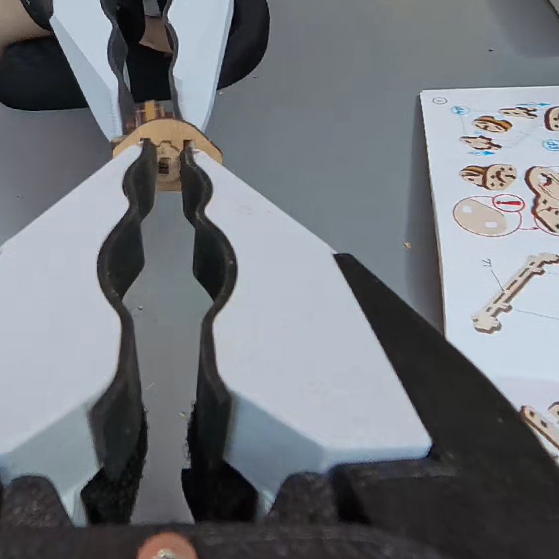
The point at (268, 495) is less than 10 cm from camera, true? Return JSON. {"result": true}
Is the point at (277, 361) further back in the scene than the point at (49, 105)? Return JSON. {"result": false}
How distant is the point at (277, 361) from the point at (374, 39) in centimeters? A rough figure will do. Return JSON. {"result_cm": 29}
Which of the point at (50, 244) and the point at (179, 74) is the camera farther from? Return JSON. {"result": "point at (179, 74)"}
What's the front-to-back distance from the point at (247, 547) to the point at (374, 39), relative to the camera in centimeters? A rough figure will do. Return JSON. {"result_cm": 26}
